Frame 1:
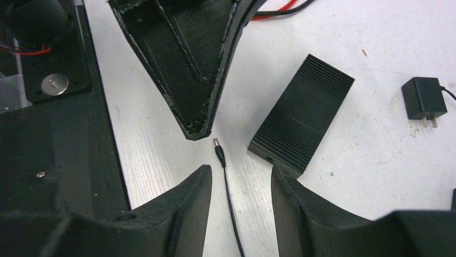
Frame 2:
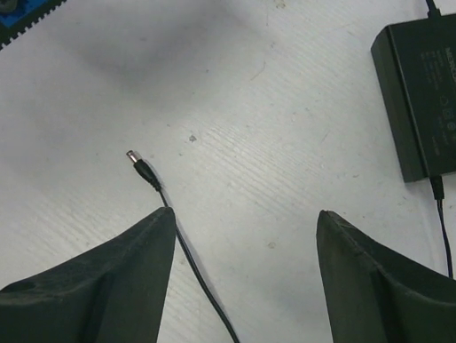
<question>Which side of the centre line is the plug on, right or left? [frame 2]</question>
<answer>left</answer>
